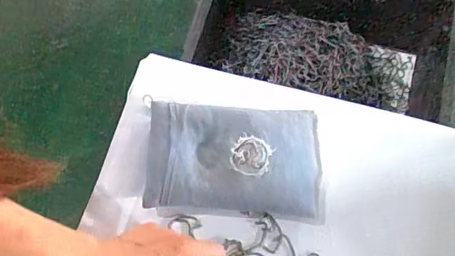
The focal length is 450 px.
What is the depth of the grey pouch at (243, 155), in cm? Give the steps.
Edges: (146, 157), (322, 168)
Actual size ~ 17.1 cm
Size in the image = sqrt((322 - 146)**2 + (168 - 157)**2) = 176 px
Depth = focal length * actual size / size in the image = 450 * 17.1 / 176 = 43.7 cm
